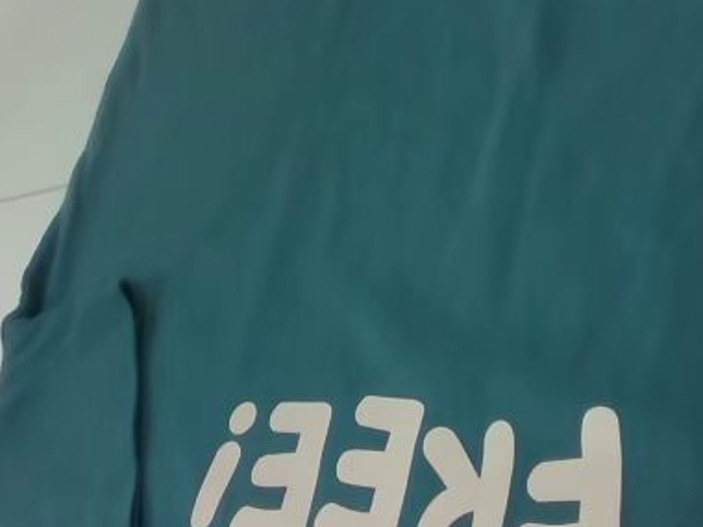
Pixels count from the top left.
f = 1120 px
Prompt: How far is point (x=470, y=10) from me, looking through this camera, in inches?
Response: 18.4

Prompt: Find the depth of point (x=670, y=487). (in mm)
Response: 316

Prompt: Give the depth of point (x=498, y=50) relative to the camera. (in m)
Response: 0.445

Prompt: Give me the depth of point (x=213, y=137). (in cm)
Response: 54.5

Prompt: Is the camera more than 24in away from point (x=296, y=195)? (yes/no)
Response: no

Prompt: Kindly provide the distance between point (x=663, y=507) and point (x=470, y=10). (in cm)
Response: 23.5

